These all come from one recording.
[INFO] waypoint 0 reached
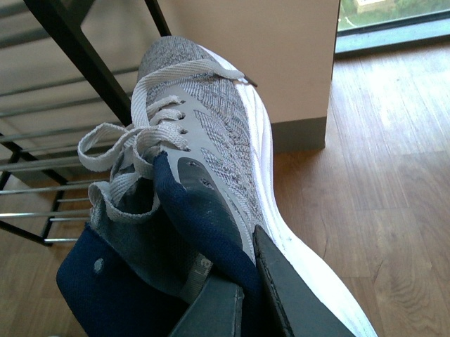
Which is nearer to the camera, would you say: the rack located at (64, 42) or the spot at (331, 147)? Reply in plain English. The rack located at (64, 42) is the nearer one.
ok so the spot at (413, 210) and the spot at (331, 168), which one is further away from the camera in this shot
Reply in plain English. The spot at (331, 168) lies farther out.
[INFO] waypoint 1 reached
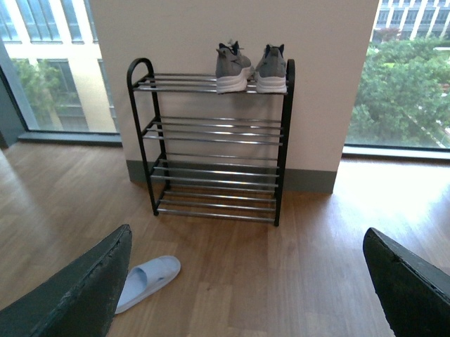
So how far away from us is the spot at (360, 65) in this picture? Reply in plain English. Maybe 34.4 in.
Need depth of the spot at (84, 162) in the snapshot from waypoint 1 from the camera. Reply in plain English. I'd estimate 58.3 in.
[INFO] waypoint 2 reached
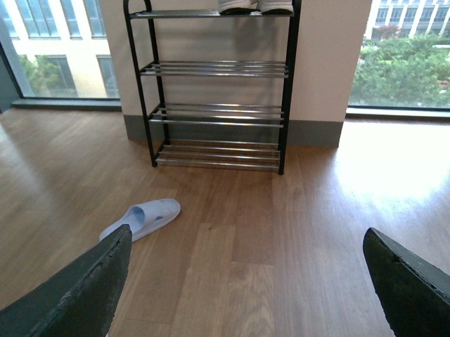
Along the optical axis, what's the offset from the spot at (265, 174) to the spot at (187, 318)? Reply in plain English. -17.7 in, approximately.
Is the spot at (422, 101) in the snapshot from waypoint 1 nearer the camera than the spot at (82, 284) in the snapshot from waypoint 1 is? No
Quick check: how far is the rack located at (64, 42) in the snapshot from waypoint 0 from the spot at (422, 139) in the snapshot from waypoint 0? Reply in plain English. Just about 29.2 in.
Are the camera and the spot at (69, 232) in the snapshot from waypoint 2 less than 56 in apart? Yes
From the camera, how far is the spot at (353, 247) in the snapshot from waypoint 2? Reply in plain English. I'd estimate 29.4 in.
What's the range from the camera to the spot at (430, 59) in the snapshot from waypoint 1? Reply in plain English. 45.3 in from the camera.
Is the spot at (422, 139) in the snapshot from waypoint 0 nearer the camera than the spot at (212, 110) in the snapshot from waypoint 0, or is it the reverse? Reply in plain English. Closer: the spot at (212, 110) in the snapshot from waypoint 0
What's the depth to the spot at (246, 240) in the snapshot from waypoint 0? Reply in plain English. Roughly 3.2 in.
